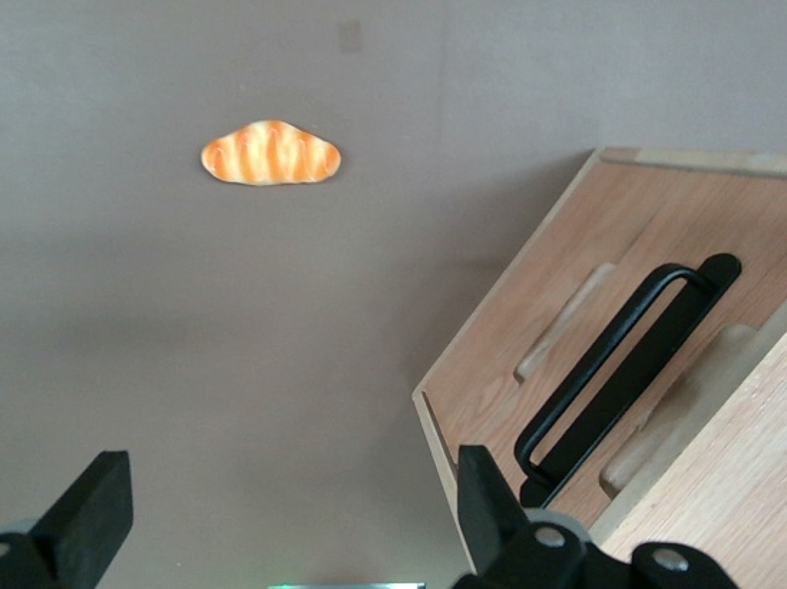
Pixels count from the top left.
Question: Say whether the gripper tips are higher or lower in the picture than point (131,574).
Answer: higher

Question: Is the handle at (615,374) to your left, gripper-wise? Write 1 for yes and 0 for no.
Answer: 0

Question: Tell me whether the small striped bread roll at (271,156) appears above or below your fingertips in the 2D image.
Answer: above

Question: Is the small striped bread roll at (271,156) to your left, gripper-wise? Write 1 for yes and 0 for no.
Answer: 1

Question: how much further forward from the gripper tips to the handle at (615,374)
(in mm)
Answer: 187 mm

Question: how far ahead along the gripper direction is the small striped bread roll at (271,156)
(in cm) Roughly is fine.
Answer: 39 cm

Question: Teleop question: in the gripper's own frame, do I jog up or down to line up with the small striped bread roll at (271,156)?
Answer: up

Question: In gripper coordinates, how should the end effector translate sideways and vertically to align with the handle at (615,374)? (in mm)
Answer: 197 mm to the right, then 58 mm down

